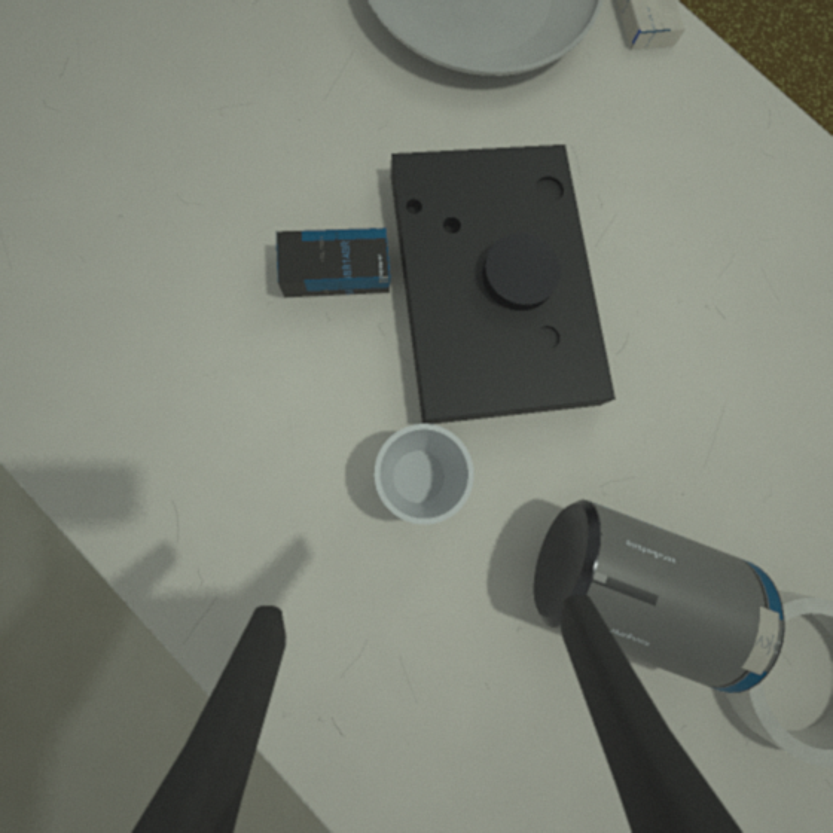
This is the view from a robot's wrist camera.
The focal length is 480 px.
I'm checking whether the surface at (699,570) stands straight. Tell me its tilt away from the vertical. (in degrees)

59°

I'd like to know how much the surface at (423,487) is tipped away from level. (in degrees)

0°

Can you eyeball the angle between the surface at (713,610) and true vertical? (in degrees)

87°

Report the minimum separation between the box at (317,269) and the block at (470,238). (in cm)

1.0 centimeters

